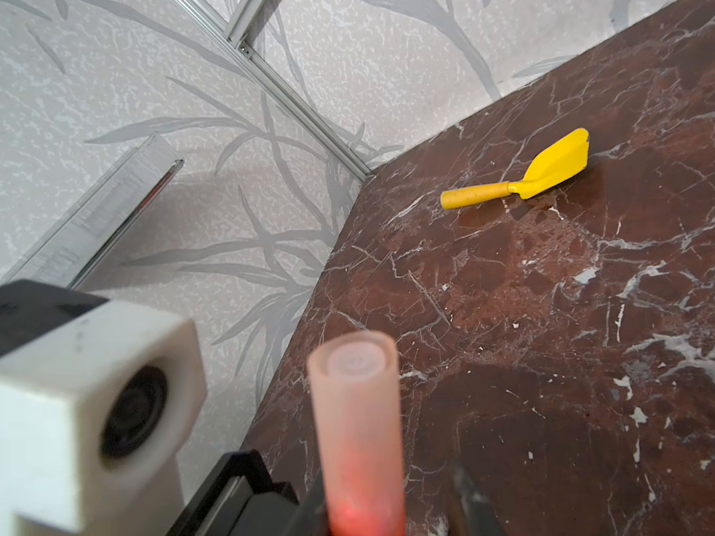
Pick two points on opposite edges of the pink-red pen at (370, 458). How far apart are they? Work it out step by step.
Physical span ≈ 1.4 cm
Edge pixels: (321, 462), (402, 457)
Span in the image = sqrt((402 - 321)^2 + (462 - 457)^2) = 81 px
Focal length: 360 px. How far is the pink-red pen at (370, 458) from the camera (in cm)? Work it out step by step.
Distance = focal length * physical span / span in the image = 360 * 1.4 / 81 = 6.2 cm
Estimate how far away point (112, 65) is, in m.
0.63
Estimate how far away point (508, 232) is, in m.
0.44
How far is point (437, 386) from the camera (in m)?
0.39
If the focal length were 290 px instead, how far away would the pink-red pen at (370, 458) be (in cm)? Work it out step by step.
Distance = focal length * physical span / span in the image = 290 * 1.4 / 81 = 5.0 cm
